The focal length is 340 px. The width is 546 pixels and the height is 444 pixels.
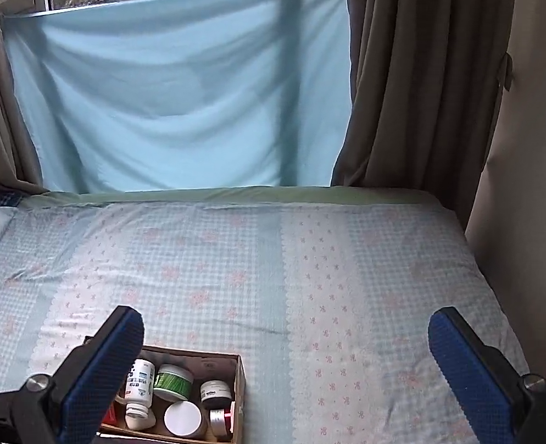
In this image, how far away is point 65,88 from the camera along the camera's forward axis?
3.331ft

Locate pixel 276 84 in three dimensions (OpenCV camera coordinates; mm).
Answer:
(10, -448, 1043)

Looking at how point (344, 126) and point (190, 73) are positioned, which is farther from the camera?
point (344, 126)

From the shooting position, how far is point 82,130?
1134 millimetres

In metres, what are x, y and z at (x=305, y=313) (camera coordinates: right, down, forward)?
(0.069, 0.199, 0.712)

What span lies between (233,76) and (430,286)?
2.809 feet

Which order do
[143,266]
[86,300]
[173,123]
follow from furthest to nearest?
[173,123] > [143,266] > [86,300]

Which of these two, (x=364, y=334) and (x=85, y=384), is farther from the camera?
(x=364, y=334)

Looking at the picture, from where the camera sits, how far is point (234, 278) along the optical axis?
0.789m

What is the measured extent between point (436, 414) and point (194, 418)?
0.442m

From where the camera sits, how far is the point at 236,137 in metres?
1.159

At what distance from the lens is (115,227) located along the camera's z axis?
0.929m

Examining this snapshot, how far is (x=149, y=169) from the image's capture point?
1.236 metres

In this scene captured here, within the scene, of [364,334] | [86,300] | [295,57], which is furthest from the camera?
[295,57]

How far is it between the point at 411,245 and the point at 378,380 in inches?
15.46

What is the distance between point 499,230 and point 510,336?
1.302 ft

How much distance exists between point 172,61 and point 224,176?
47.0 cm

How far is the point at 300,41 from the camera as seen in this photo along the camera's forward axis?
951 millimetres

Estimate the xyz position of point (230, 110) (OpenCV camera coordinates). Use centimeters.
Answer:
(-14.6, -37.6, 109.5)

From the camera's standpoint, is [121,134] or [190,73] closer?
[190,73]

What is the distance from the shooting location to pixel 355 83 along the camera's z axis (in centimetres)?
88.0

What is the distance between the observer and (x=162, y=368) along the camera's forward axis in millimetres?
554

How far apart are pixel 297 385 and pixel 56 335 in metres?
0.568
